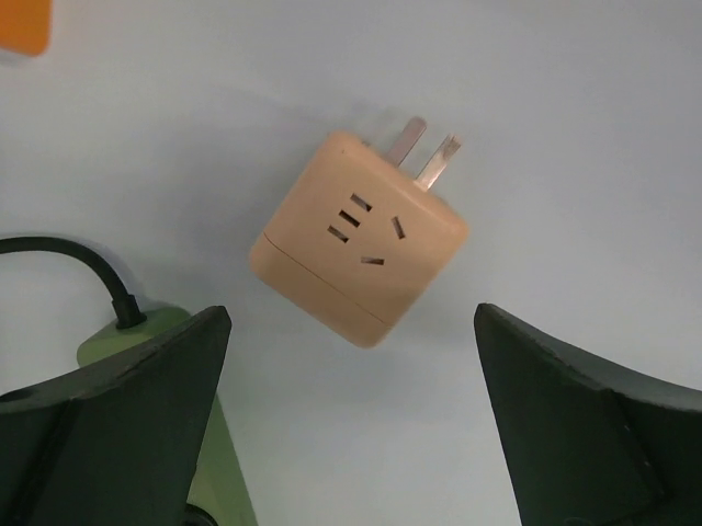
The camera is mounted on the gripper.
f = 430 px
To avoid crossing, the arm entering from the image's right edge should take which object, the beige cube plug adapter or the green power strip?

the beige cube plug adapter

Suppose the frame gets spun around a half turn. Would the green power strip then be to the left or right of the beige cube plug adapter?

right

